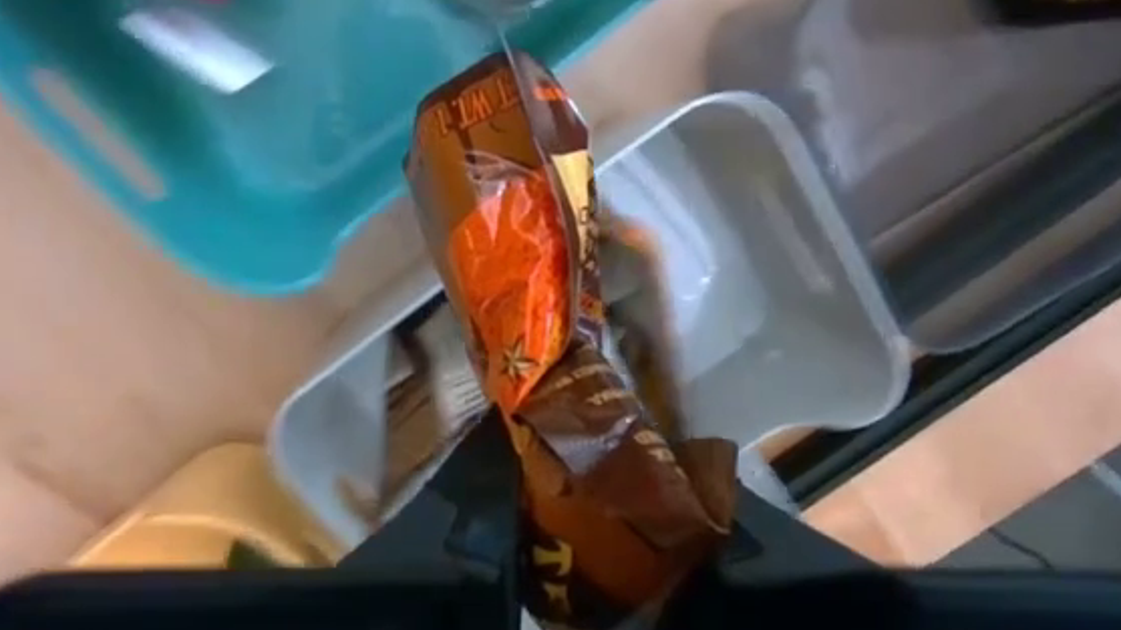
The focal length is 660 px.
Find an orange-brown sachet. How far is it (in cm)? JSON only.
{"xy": [624, 520], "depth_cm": 7.2}
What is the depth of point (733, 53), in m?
0.265
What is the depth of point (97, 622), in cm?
3.5
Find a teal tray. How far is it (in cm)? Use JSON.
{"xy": [248, 174], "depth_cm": 25.3}
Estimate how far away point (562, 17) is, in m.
0.240
